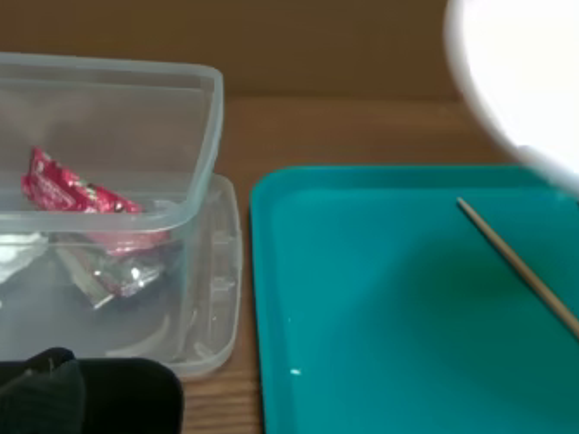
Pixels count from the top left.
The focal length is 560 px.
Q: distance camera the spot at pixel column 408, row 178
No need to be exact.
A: It's about 46 cm away.
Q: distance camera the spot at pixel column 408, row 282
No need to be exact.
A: It's about 36 cm away.
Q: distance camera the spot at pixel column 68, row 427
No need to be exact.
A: It's about 10 cm away.
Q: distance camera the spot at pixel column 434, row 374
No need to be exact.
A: It's about 30 cm away.
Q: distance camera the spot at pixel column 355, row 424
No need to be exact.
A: It's about 28 cm away.
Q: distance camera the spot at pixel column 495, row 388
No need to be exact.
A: It's about 30 cm away.
